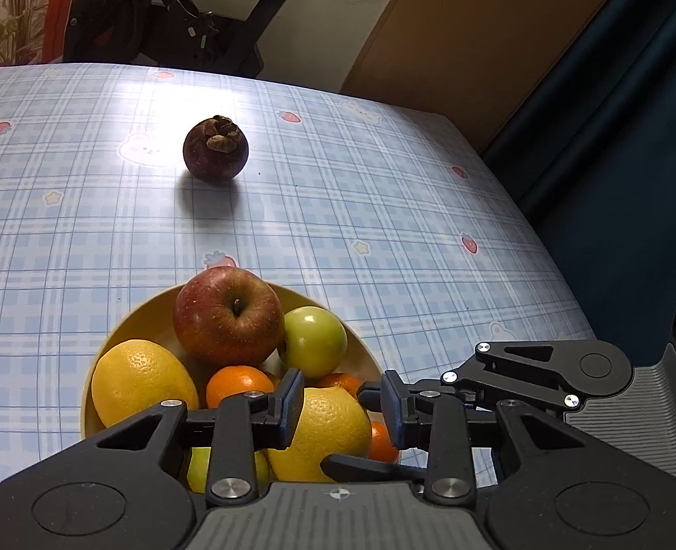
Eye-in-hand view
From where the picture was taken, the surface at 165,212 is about 28.5cm away.
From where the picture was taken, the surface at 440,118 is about 65.7cm away.
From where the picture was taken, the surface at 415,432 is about 9.9cm away.
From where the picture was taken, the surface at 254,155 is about 37.0cm away.
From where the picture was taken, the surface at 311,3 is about 104.1cm away.
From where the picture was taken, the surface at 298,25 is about 111.1cm away.
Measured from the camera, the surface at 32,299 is 19.5cm away.
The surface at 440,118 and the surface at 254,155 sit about 44.0cm from each other.
